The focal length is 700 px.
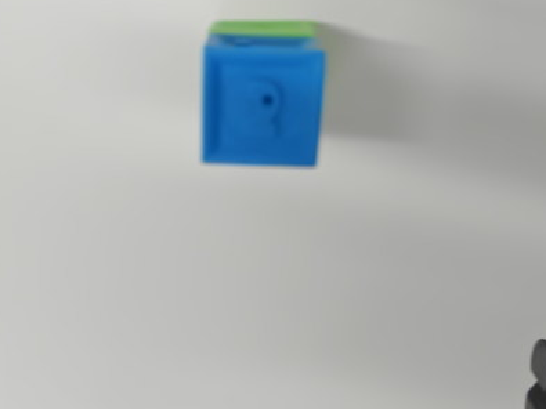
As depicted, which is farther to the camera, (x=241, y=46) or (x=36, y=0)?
(x=36, y=0)

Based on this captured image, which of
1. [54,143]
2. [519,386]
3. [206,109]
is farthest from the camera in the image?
[519,386]

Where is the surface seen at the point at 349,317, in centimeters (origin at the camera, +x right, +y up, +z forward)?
(5.0, -7.3, 46.2)

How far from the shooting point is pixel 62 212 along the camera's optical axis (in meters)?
0.43

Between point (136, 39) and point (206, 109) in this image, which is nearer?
point (206, 109)

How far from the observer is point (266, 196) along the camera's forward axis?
43.3 centimetres

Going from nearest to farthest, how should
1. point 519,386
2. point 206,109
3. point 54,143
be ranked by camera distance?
point 206,109 → point 54,143 → point 519,386

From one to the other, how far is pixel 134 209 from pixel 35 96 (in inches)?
3.54

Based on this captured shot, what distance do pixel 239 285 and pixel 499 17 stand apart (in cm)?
22.6

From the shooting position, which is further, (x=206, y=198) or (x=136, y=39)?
(x=206, y=198)

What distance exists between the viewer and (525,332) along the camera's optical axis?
0.47 m

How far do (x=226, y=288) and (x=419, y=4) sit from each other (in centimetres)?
21.1

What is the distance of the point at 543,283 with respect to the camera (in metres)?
0.46

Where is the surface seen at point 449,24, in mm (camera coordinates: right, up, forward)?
(102, 104, 400)

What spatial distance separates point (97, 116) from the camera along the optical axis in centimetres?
41.5

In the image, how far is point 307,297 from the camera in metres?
0.46

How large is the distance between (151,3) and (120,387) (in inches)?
10.00

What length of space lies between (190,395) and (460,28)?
0.29 meters

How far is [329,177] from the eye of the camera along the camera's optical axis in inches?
16.91

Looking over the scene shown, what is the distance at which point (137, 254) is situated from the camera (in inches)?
17.54

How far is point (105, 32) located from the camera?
15.71 inches

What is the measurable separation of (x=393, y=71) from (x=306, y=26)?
0.07 m

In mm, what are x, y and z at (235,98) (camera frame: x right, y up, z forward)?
(-17, 47, 308)
